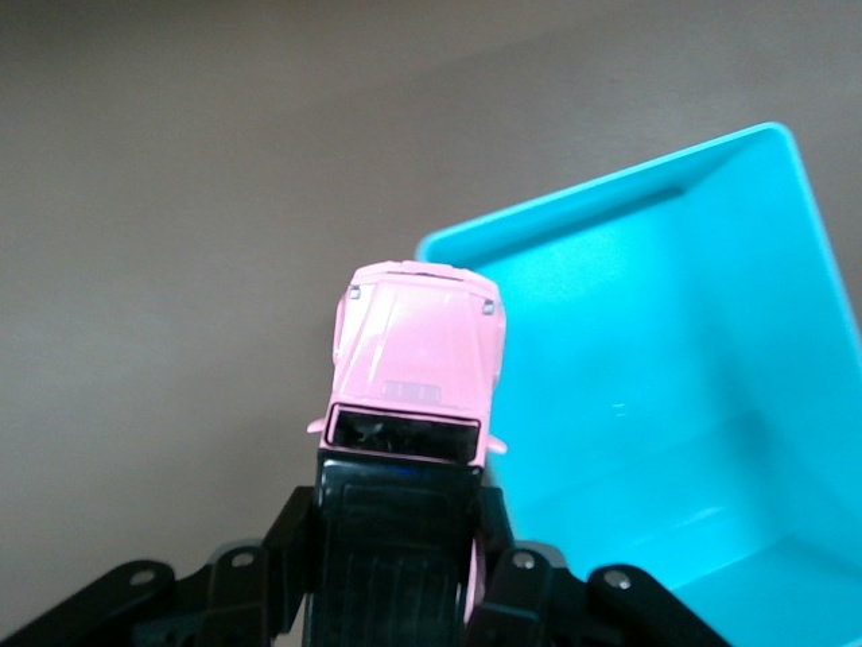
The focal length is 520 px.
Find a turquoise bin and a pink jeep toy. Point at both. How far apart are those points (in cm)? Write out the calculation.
Turquoise bin: at (754, 175), depth ≈ 29.1 cm
Pink jeep toy: at (411, 357), depth ≈ 15.1 cm
Difference in the image plane ≈ 21.0 cm
Depth difference = 29.1 − 15.1 = 14.0 cm
Straight-line distance = √(difference in the image plane² + depth difference²) = √(21.0² + 14.0²) = 25.2 cm
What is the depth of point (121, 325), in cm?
33.5
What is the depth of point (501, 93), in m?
0.364
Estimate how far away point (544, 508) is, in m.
0.367
